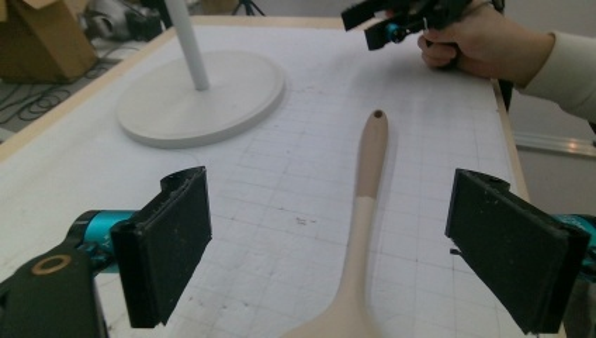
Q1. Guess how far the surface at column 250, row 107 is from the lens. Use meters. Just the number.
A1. 0.341

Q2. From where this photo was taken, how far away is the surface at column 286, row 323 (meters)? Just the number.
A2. 0.190

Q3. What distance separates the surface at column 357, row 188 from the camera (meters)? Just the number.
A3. 0.255

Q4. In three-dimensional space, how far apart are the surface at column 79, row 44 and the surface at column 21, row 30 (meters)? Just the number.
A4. 0.287

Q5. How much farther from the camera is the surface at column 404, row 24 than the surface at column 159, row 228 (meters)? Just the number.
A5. 0.263

